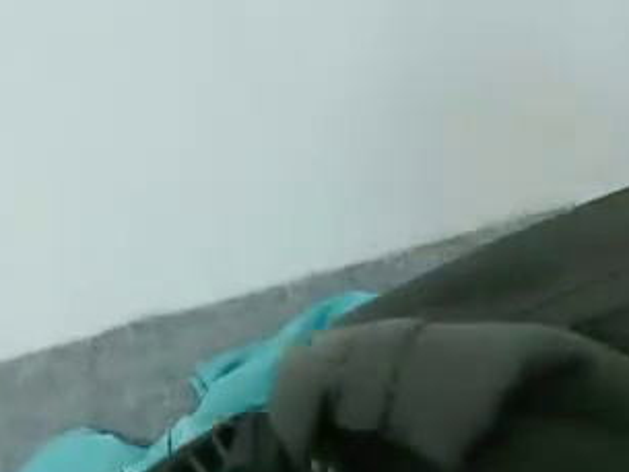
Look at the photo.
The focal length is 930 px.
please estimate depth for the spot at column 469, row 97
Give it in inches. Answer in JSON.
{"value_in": 20.8}
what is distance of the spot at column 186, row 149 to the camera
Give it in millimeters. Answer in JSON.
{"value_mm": 523}
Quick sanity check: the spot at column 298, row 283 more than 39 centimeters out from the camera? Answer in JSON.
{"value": true}
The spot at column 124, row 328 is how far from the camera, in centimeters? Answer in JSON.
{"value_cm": 58.1}
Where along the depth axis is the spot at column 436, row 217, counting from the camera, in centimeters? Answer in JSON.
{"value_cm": 57.6}
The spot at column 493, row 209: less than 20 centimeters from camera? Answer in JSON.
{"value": false}
